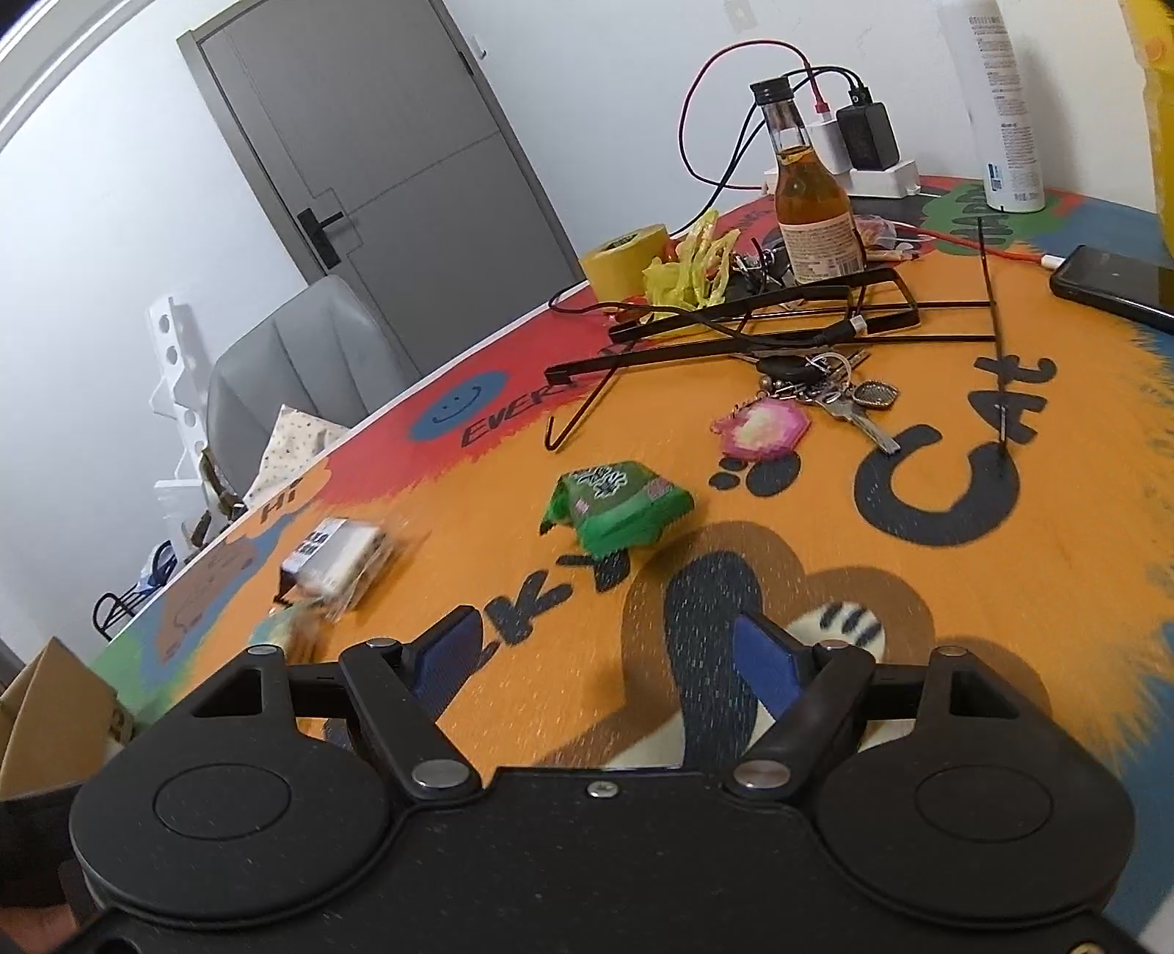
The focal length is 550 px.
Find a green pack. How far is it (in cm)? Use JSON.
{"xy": [619, 507], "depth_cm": 20.3}
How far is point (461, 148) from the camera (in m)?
1.607
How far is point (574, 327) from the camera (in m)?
0.463
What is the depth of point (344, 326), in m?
0.935
